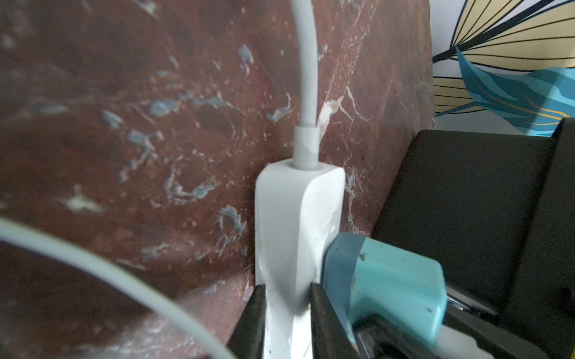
The teal charger seen at (x=380, y=279): nearer than 0.02 m to the end effector's fingertips? No.
